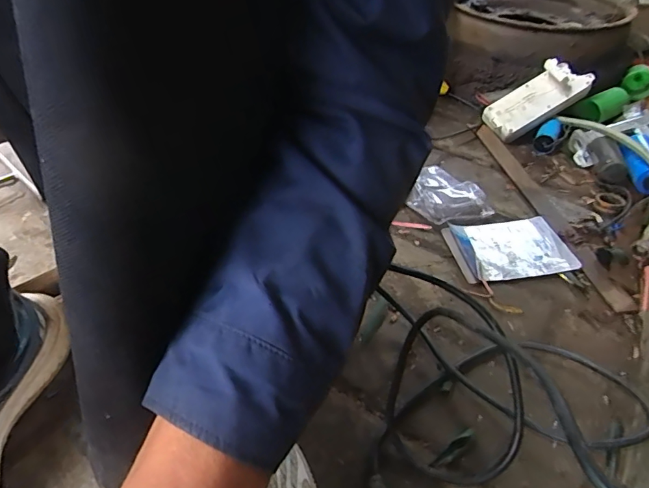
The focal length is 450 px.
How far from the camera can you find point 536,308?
542 millimetres

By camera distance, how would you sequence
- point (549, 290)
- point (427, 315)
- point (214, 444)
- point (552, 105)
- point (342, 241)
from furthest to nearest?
point (552, 105) > point (549, 290) > point (427, 315) > point (342, 241) > point (214, 444)

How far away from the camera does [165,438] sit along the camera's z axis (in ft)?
0.505

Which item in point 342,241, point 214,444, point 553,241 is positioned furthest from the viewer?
point 553,241

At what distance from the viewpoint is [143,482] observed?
145 millimetres

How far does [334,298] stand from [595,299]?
1.591 ft

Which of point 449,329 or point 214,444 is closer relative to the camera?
point 214,444

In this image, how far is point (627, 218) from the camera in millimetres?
624

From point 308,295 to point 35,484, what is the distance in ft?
1.176

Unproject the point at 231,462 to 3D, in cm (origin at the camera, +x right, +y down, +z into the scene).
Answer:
(-3.1, 7.3, 15.1)

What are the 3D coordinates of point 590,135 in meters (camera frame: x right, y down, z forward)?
(0.450, -0.184, 0.763)

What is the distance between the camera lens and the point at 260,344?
166mm

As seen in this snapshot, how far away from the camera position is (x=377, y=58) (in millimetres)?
190

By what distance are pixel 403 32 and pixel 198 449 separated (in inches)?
6.91

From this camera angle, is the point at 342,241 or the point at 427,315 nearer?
the point at 342,241

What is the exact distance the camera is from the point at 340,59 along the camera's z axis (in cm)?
18.6

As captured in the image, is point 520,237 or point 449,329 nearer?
point 449,329

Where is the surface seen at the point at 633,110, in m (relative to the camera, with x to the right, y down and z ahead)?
(0.562, -0.243, 0.824)

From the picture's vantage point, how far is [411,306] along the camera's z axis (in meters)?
0.524

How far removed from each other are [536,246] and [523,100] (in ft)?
1.193

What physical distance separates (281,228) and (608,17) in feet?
3.930

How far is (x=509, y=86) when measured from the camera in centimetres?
89.6
